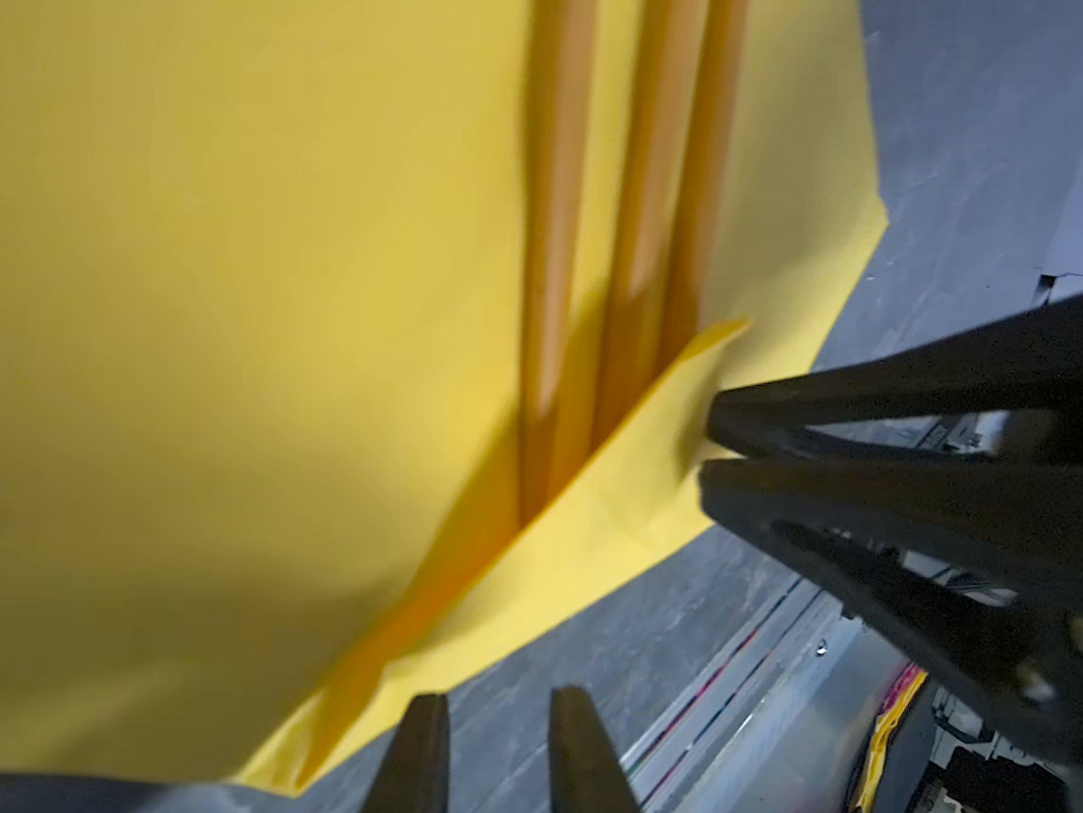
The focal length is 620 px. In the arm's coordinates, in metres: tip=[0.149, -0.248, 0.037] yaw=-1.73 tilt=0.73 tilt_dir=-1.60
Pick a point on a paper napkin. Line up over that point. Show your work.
Paper napkin: pixel (74, 265)
Where the gripper would land: (409, 660)
Gap right in the picture ~ -0.035 m
Gap up in the picture ~ 0.068 m
Picture right, in the arm's axes = (cos(yaw), sin(yaw)) = (cos(-1.73), sin(-1.73)) = (-0.159, -0.987)
Picture up, in the arm's axes = (-sin(yaw), cos(yaw)) = (0.987, -0.159)
Move = gap right * picture right + gap up * picture up = -0.035 * (-0.159, -0.987) + 0.068 * (0.987, -0.159) = (0.073, 0.024) m
New position = tip + move = (0.149, -0.248) + (0.073, 0.024) = (0.222, -0.224) m
Distance to move = sqrt(0.073**2 + 0.024**2) = 0.077 m
Lined up before the move (within 0.02 m)? 0.077 >= 0.02, so no
